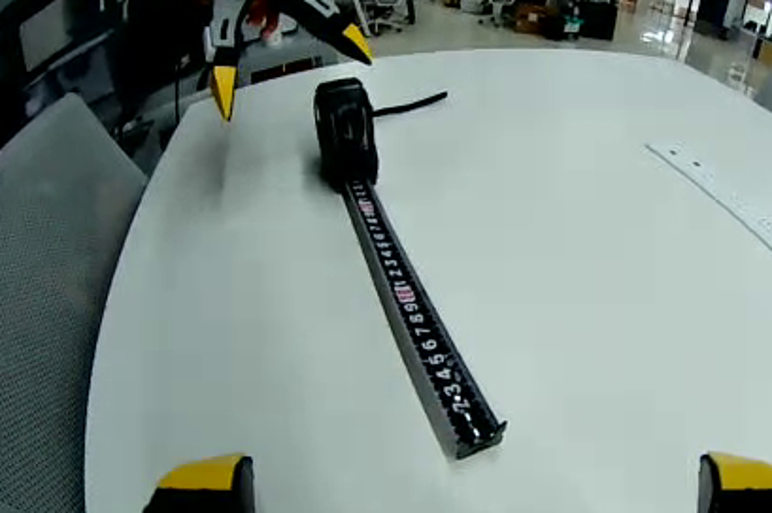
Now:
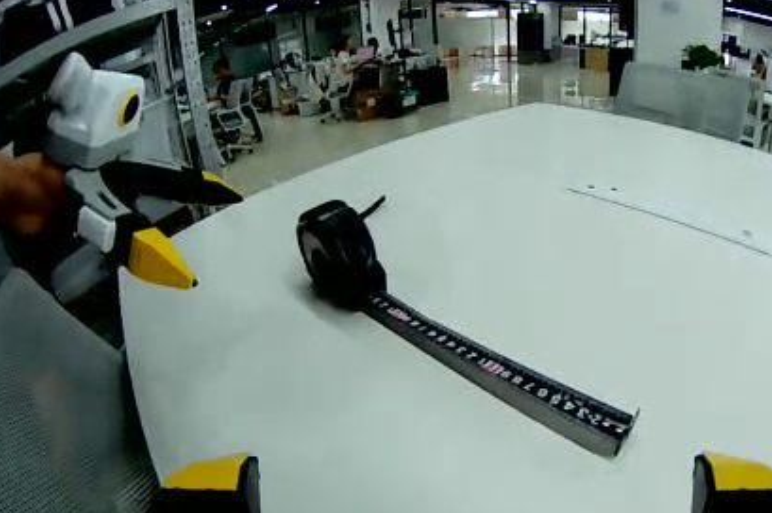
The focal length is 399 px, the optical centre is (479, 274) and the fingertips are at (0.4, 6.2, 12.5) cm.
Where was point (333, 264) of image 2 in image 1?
[328, 138]
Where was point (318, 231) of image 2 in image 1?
[322, 103]
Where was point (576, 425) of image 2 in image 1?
[436, 401]
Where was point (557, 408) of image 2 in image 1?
[429, 371]
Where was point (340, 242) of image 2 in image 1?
[334, 118]
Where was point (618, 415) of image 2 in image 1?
[487, 415]
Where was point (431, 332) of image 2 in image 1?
[379, 235]
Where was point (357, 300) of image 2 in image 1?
[338, 181]
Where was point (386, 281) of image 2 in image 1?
[377, 172]
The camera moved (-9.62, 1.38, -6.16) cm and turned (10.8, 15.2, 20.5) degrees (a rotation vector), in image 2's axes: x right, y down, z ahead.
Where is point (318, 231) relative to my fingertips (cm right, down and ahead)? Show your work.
Match in image 1: (322, 103)
Lens distortion: too large to triangulate
Depth ≈ 31.5 cm
Right of the camera ≈ -13.5 cm
Down from the camera ≈ -3.7 cm
Offset = (right, down, depth) - fingertips = (-13.5, -3.7, 31.5) - (0.4, 6.2, 12.5) = (-13.9, -9.9, 19.0) cm
Between the fingers? no
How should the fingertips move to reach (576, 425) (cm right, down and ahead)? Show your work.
Match in image 1: (436, 401)
Lens distortion: small
Without the rotation = (436, 401) rotated by (-10.8, -15.2, -20.5) degrees = (387, 527)
Disparity in x = 387 - 576 = -189 px
Pixels from centre = 387 - 479 = -92 px
Depth = (focal length * move right - pixels from centre * move ahead) / disparity = (399 * (-9.62) - (-92) * (-6.16)) / (-189) = (-3838.38 - 566.72) / (-189) = -4405.1 / (-189) = 23.3 cm
Right of the camera ≈ 6.1 cm
Down from the camera ≈ 9.5 cm
Offset = (right, down, depth) - fingertips = (6.1, 9.5, 23.3) - (0.4, 6.2, 12.5) = (5.7, 3.3, 10.8) cm
Between the fingers? no
